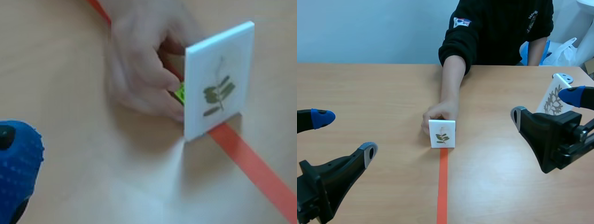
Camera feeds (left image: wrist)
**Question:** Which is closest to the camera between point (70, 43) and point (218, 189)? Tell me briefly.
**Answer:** It looks like point (218, 189) is nearer.

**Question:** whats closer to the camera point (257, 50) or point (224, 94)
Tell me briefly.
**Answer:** Looks like point (224, 94).

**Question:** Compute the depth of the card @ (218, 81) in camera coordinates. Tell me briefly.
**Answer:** Looks like 34.0 cm.

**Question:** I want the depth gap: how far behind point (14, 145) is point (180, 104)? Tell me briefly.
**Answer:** Something like 27.7 cm.

